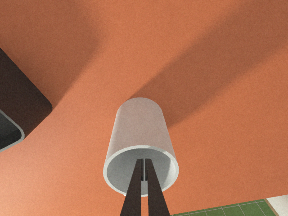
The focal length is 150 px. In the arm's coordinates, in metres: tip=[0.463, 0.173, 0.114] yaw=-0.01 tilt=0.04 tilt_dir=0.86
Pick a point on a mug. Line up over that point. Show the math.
Mug: pixel (137, 133)
Spot straight below the gripper: (141, 107)
Gap right in the picture: about -0.004 m
Gap up in the picture: about 0.014 m (measured in the arm's xy plane; from this camera angle, the point appears below the landing spot)
Picture right, in the arm's axes = (cos(yaw), sin(yaw)) = (cos(-0.01), sin(-0.01)) = (1.000, -0.010)
Picture up, in the arm's axes = (-sin(yaw), cos(yaw)) = (0.010, 1.000)
Move = gap right * picture right + gap up * picture up = -0.004 * (1.000, -0.010) + 0.014 * (0.010, 1.000) = (-0.004, 0.014) m
Target = tip + move = (0.463, 0.173) + (-0.004, 0.014) = (0.459, 0.187) m
Distance to move = sqrt((-0.004)^2 + 0.014^2) = 0.015 m
Lined up to begin with (within 0.02 m)? 0.015 < 0.02, so yes
